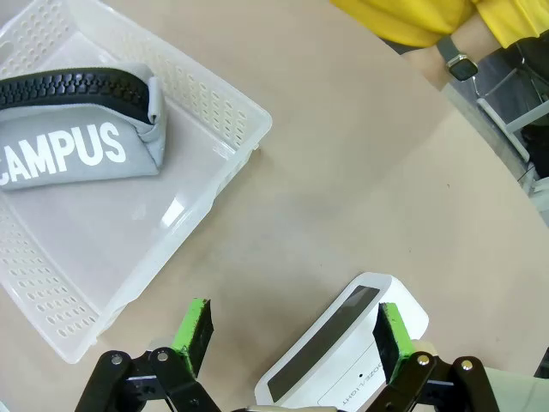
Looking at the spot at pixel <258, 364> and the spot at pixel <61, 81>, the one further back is the spot at pixel <258, 364>.
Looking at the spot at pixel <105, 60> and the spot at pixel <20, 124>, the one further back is the spot at pixel <105, 60>.
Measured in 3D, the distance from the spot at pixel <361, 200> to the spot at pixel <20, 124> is 30.0 cm.
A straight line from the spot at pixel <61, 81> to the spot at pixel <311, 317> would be 26.2 cm long.
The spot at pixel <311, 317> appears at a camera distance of 25.0 cm.
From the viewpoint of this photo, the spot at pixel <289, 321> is 24.8 cm away.
